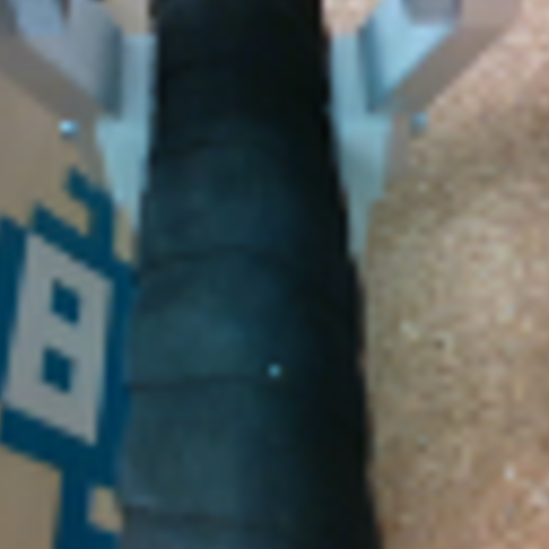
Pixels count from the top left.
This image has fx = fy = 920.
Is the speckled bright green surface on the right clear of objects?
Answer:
The speckled surface on the right is tan-brown, not bright green, and I don't see any separate objects lying on it.
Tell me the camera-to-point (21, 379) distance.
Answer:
Roughly 0.190 m.
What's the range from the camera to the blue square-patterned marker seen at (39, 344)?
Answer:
Roughly 0.196 m.
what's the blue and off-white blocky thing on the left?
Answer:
It looks like a printed square-patterned marker on a tan surface.
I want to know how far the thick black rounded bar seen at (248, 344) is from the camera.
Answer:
Roughly 0.117 m.
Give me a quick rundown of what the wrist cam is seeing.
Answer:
A thick, dark, wrapped-looking bar runs from top to bottom through the middle, with pale grey gripper parts on either side of it at the top. On the left is a tan surface with a blue and off-white blocky pattern, and on the right is a speckled brownish surface. The picture is quite blurry.
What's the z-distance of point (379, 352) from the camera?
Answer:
Roughly 0.289 m.
